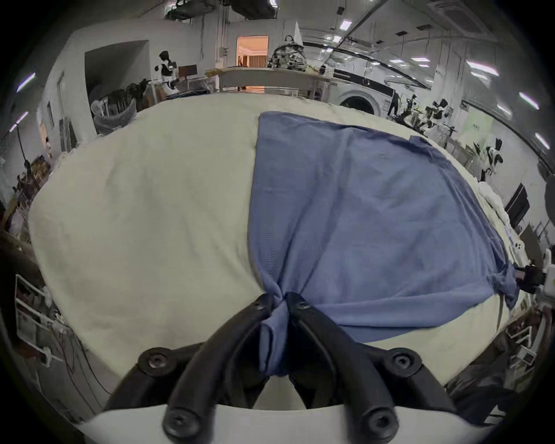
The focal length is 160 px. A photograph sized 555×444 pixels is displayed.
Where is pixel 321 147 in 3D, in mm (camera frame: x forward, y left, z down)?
(251, -73, -126)

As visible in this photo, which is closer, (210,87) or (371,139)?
(371,139)

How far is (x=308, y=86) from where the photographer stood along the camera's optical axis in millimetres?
907

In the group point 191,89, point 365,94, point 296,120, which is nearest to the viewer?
point 296,120

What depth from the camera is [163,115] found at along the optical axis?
0.370 metres

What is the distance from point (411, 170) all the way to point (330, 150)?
7.86 inches

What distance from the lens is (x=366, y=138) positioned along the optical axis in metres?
0.316

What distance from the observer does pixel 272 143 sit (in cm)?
24.3

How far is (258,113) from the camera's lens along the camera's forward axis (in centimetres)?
35.9

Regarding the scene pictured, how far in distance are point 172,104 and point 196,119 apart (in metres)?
0.411

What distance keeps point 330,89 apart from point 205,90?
1025mm

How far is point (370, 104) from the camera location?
3.561 ft

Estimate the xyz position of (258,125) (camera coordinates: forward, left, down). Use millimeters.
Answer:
(295, 40, -198)

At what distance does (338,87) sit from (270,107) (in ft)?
3.774

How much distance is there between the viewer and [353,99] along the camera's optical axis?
1.104 m

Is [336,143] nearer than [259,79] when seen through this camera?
Yes

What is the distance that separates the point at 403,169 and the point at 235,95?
69.3cm

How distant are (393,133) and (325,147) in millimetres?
477

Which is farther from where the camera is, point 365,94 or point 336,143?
point 365,94

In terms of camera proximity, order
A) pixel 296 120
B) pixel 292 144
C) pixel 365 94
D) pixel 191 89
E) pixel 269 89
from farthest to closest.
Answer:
pixel 365 94
pixel 269 89
pixel 191 89
pixel 296 120
pixel 292 144

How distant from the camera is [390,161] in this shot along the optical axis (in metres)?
0.268

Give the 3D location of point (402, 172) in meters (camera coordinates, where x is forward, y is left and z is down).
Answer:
(0.249, -0.240, -0.097)

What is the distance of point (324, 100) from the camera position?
1138mm
